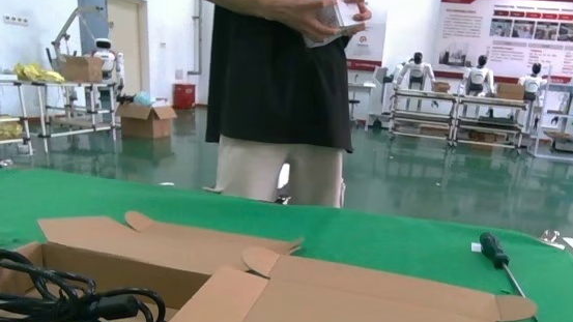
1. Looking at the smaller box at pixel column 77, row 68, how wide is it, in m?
Roughly 0.258 meters.
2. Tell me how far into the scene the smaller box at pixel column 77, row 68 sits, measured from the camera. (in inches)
About 167.9 inches.
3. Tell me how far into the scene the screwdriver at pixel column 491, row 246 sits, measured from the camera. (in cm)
Somewhere near 67.6 centimeters.
